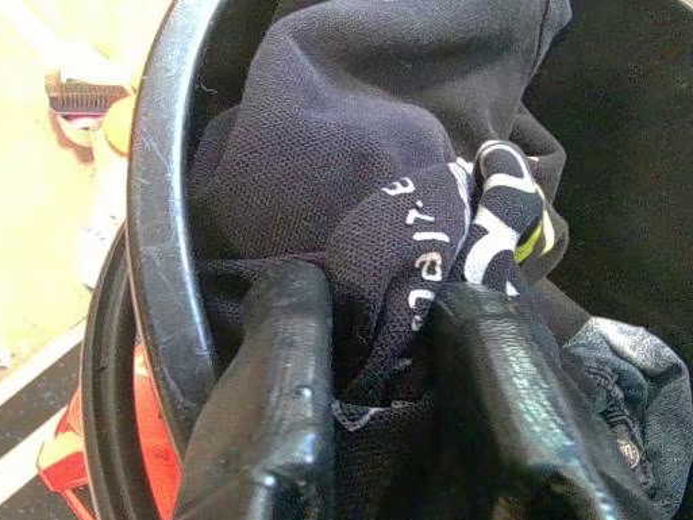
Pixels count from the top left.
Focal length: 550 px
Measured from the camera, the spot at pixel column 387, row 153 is 4.7 inches away.
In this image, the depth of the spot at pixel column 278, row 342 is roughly 2.9 inches.
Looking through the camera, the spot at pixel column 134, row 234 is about 4.0 inches away.
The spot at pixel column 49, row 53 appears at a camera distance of 32.8 inches.
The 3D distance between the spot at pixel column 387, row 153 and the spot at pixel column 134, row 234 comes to 2.2 inches.
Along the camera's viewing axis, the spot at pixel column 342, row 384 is 3.6 inches out.
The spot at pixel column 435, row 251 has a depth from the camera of 3.8 inches.
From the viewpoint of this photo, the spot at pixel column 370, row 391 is 3.5 inches away.
